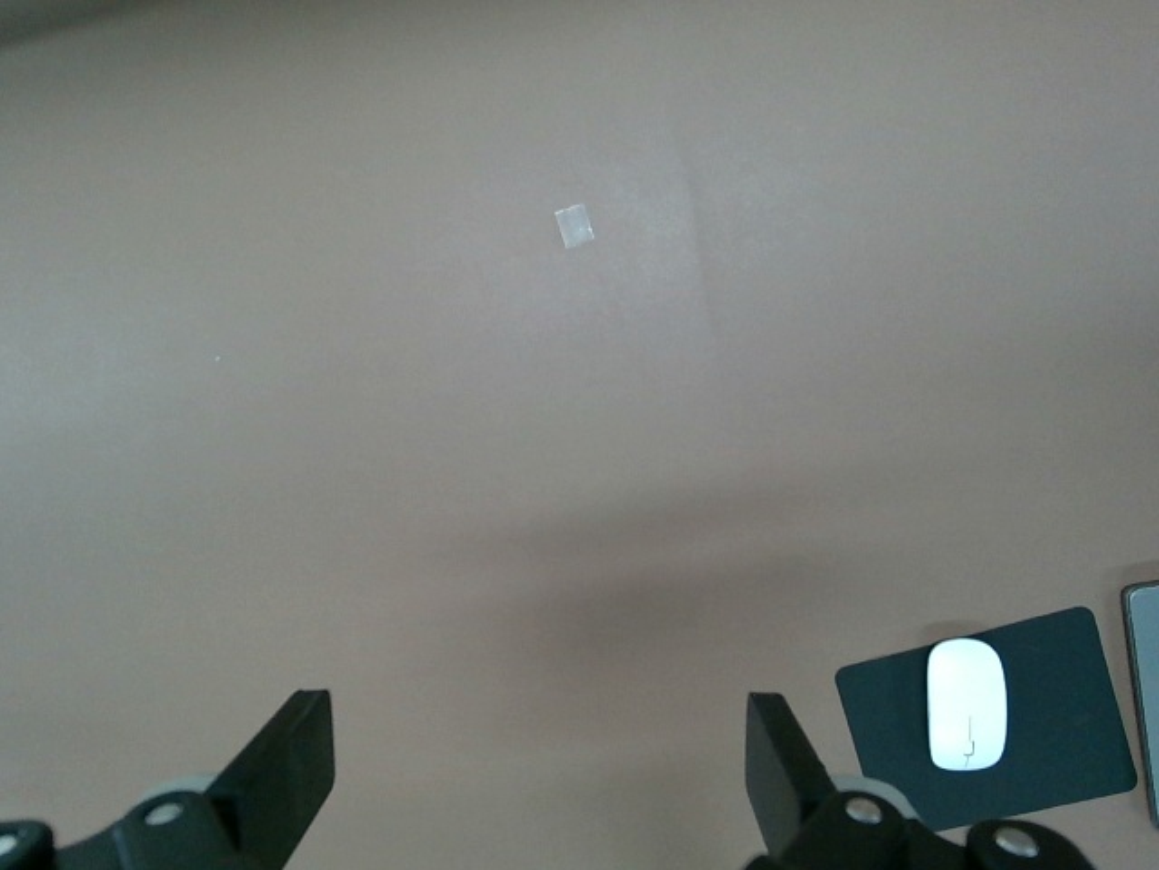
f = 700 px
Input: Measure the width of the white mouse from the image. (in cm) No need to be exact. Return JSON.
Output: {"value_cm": 6}
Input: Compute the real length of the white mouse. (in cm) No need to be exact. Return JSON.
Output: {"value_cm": 11}
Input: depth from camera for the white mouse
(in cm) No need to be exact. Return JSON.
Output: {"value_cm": 54}
